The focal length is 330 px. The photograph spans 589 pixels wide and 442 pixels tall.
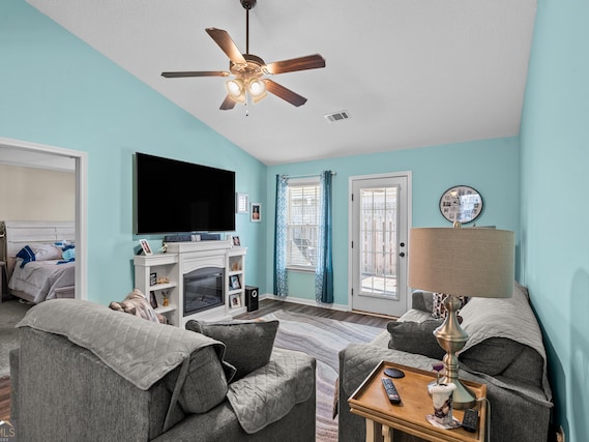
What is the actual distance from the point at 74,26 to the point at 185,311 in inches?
130

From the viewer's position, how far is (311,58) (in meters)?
2.23

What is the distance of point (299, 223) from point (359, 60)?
307cm

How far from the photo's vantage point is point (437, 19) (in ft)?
8.44

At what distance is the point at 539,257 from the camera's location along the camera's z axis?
2.12m

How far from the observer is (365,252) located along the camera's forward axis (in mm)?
5070

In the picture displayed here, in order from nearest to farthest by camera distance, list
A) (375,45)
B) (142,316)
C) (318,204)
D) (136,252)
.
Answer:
1. (142,316)
2. (375,45)
3. (136,252)
4. (318,204)

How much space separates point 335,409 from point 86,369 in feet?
4.63

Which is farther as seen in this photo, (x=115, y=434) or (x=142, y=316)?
(x=142, y=316)

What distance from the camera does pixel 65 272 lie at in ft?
15.6

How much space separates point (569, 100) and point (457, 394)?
117cm

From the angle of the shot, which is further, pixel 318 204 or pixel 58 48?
pixel 318 204

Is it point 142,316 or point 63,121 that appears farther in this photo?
point 63,121

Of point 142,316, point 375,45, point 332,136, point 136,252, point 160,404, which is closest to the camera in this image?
point 160,404

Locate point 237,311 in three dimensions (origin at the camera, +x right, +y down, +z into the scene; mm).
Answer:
(-863, 1355, 4997)

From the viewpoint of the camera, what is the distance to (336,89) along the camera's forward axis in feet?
11.8

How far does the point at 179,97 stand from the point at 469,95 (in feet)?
10.8

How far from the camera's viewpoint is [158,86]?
3.93 meters

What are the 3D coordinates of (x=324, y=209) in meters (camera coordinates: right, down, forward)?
(0.47, -0.18, 5.34)

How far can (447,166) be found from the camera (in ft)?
14.6

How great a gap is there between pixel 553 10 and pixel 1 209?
762 centimetres

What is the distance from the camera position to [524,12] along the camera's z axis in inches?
95.6

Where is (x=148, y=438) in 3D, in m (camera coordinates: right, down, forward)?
(-0.50, 0.75, 1.13)
